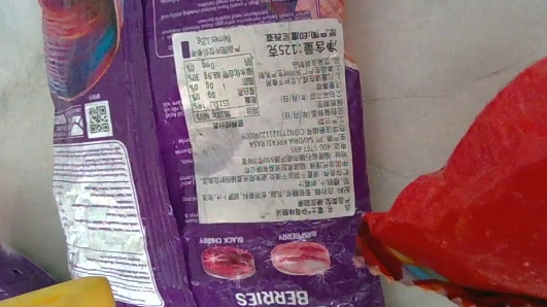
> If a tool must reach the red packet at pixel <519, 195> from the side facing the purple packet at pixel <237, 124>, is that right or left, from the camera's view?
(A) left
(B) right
A
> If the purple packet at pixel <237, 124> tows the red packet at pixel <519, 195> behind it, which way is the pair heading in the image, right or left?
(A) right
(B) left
B
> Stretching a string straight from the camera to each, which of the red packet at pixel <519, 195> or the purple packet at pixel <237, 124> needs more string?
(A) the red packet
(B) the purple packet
B
